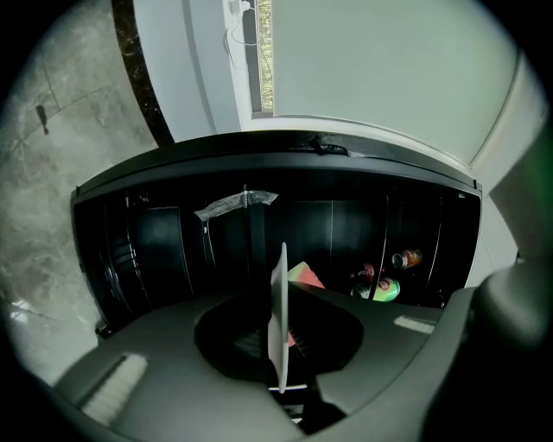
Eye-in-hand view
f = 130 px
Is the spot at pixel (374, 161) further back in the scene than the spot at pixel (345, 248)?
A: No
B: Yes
A
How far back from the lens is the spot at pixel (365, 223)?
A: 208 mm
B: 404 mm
B
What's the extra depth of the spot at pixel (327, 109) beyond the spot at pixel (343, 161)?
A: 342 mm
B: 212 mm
A
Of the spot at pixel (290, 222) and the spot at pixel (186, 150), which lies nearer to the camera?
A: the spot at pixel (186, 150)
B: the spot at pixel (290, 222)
A
